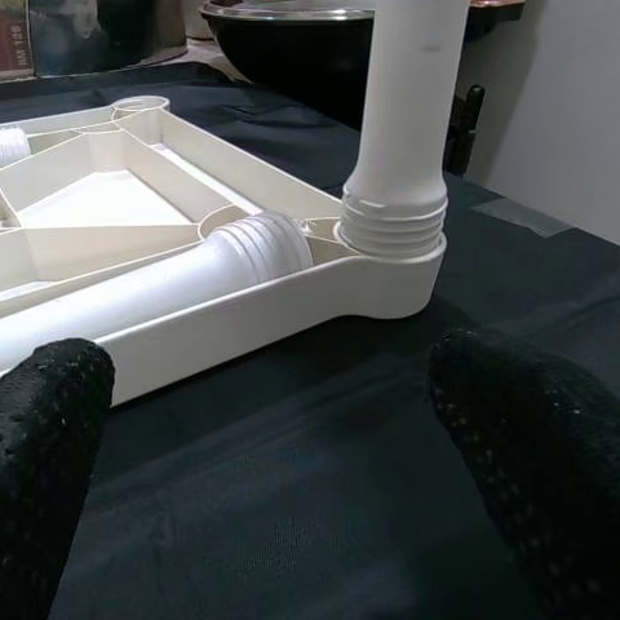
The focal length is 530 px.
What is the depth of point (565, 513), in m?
0.066
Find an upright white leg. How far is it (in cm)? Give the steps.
Position in the image: (403, 102)
Edge pixels: (362, 122), (446, 132)
Span in the image = √((446 - 362)² + (132 - 122)²) = 85 px
Physical span ≈ 3.7 cm
Depth = focal length × physical span / span in the image = 530 × 3.7 / 85 = 23.1 cm
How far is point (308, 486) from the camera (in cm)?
18.4
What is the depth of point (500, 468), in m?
0.080
